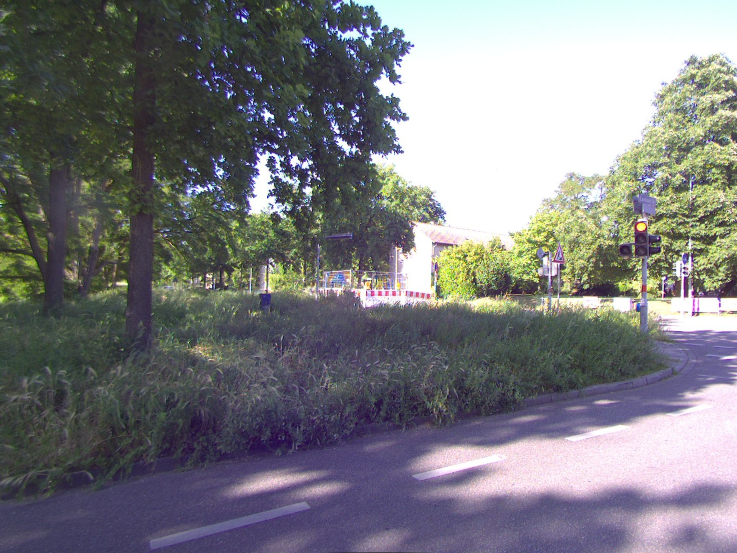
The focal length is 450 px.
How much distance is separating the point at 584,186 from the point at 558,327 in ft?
169

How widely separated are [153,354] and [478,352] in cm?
449

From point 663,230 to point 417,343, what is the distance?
28147 mm

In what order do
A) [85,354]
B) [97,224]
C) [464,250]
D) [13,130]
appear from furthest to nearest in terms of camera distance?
[464,250], [97,224], [13,130], [85,354]

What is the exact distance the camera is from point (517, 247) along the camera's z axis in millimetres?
41534

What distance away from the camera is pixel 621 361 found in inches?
300

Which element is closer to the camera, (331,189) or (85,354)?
(85,354)

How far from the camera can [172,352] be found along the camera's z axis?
597 centimetres

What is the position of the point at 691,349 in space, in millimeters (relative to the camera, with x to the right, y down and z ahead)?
(8107, 1759, 11142)

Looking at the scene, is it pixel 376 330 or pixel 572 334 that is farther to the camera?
pixel 376 330

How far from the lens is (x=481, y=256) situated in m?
48.0

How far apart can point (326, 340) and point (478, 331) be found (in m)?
2.78

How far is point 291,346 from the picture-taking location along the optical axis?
19.5ft

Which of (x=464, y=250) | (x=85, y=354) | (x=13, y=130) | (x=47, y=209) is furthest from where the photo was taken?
(x=464, y=250)

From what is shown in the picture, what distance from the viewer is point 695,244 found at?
2767cm

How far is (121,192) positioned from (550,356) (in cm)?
607

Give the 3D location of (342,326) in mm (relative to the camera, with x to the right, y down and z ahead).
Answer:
(-480, 864, 8210)

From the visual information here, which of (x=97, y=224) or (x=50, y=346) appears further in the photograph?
(x=97, y=224)

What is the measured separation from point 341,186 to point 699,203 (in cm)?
2828

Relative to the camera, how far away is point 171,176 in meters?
7.74

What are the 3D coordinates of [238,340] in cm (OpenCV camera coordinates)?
(-199, 94, 701)

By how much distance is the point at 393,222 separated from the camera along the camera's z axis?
31988mm

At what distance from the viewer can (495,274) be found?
45.0 m
